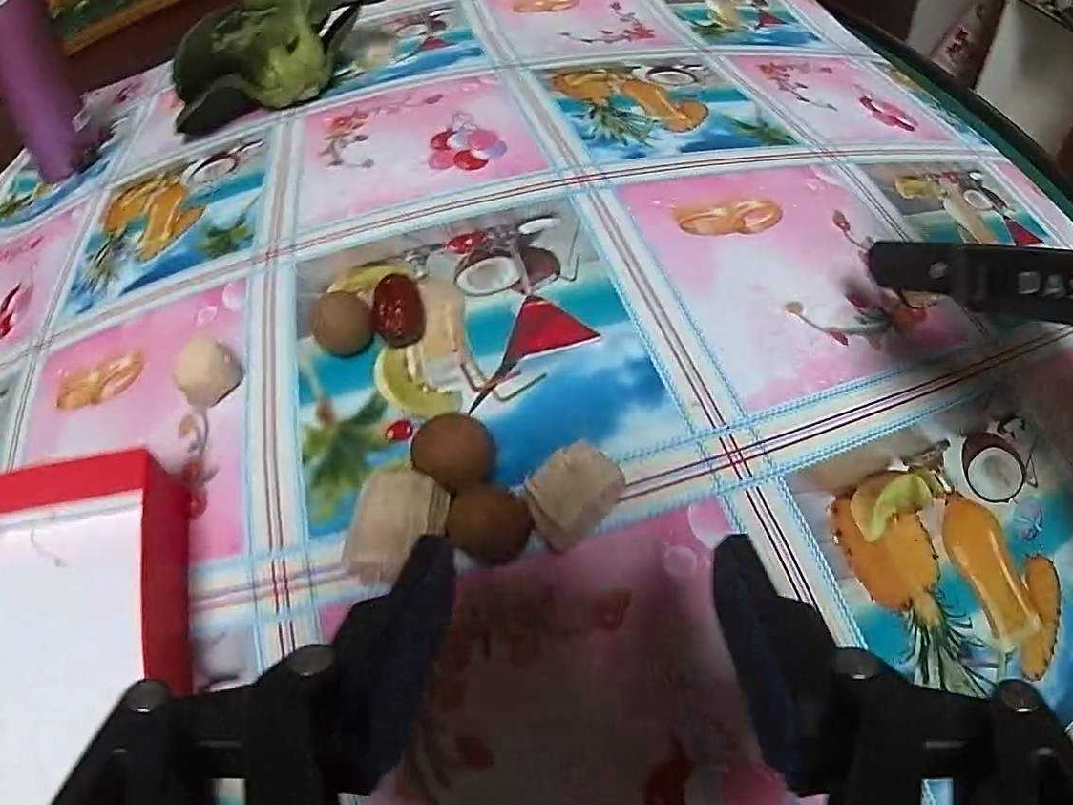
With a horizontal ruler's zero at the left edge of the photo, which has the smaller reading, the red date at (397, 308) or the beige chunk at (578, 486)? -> The red date.
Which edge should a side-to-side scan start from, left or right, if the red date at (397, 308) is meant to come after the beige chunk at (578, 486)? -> Right.
